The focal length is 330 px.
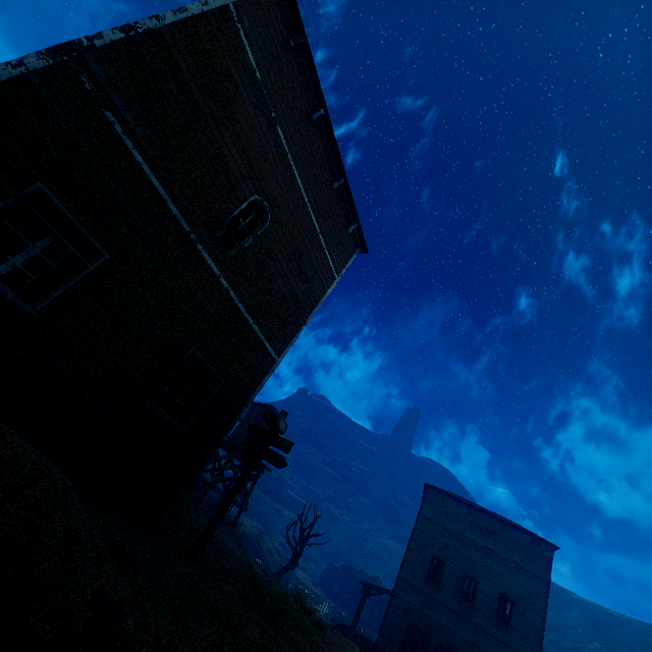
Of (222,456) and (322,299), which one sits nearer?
(322,299)

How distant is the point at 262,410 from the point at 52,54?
17.9 meters

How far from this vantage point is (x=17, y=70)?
4.68 meters

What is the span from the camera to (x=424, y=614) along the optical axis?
19.7 m

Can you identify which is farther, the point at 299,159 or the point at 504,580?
the point at 504,580

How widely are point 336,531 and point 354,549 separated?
17.5 feet

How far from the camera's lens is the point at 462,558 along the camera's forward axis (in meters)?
21.1

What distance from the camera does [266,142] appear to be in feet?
28.1

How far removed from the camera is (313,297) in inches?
444

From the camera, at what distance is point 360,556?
7225 centimetres

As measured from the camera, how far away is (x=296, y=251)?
10.2m

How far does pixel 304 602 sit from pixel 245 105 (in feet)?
42.9

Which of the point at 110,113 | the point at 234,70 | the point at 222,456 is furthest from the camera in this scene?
the point at 222,456

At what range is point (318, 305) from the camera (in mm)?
11539

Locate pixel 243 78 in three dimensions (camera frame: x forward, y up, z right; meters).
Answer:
(7.74, 5.86, -1.95)

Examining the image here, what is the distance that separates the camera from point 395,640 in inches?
757

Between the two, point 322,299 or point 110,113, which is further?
point 322,299

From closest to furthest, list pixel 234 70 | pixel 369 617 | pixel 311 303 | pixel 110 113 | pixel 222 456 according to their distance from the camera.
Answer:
pixel 110 113
pixel 234 70
pixel 311 303
pixel 222 456
pixel 369 617

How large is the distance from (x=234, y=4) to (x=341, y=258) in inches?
289

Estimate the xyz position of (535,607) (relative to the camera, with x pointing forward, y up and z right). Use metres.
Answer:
(19.08, -16.48, 12.25)

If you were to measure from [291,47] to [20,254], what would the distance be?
8.32 m

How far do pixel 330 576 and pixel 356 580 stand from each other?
433 centimetres

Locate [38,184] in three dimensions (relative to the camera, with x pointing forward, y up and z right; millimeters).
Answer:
(5035, 2179, -4445)
